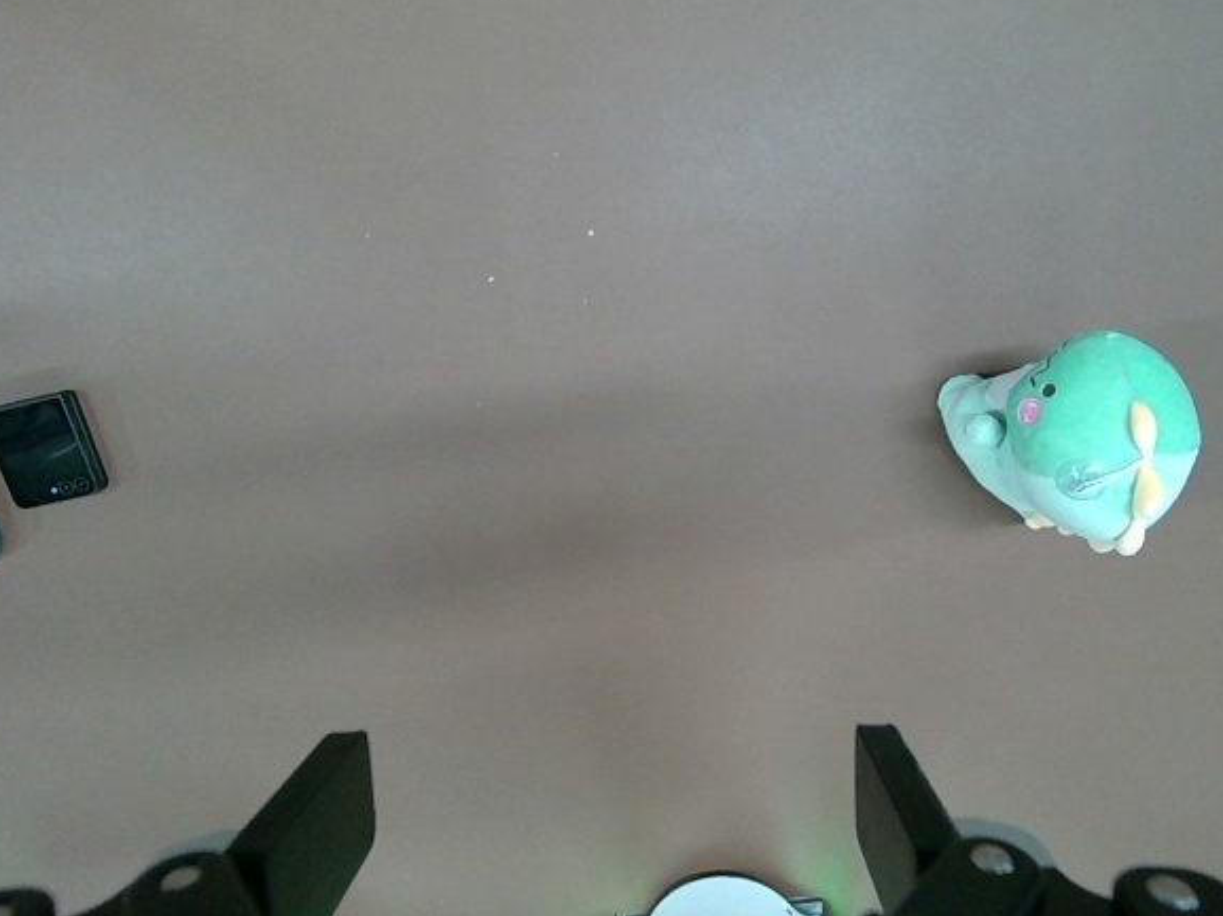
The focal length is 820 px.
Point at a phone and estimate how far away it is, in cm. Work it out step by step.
Pixel: (39, 435)
Edge pixels: (25, 399), (61, 498)
Size in the image = √((61 - 25)² + (498 - 399)²) = 105 px
Actual size ≈ 8.3 cm
Distance from the camera = focal length × actual size / size in the image = 820 × 8.3 / 105 = 64.8 cm
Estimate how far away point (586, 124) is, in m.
0.588
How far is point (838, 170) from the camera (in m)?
0.591
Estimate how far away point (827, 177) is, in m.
0.592
